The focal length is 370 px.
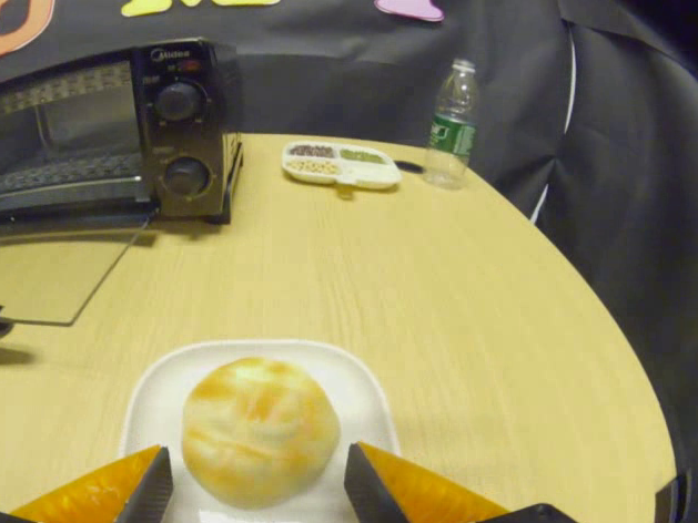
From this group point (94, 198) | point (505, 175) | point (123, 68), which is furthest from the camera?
point (505, 175)

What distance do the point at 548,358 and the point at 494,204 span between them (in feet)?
0.93

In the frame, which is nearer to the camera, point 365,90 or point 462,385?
point 462,385

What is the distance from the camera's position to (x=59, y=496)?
5.8cm

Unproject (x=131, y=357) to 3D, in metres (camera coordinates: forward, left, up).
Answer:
(0.174, 0.127, -0.062)

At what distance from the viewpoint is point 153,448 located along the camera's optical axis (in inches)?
4.37

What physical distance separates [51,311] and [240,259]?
0.508 feet

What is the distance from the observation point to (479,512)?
0.262 ft

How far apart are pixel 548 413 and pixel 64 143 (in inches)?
26.20

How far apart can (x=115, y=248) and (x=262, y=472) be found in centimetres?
25.1

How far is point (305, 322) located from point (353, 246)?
109mm

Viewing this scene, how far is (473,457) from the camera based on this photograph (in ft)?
0.52

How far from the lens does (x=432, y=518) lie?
0.08 m

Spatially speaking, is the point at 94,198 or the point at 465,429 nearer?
the point at 465,429

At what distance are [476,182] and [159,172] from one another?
0.45m

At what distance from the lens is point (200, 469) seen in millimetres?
109

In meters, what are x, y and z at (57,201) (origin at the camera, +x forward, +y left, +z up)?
(0.249, 0.264, 0.080)

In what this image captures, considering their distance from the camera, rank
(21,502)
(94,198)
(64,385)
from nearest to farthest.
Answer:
(21,502) < (64,385) < (94,198)

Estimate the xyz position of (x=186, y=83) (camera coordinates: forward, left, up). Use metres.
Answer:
(0.215, 0.106, 0.157)

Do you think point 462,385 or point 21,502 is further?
point 462,385

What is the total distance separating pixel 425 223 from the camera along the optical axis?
371mm

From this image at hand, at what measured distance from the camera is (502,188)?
0.85 m

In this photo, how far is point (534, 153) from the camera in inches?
31.74
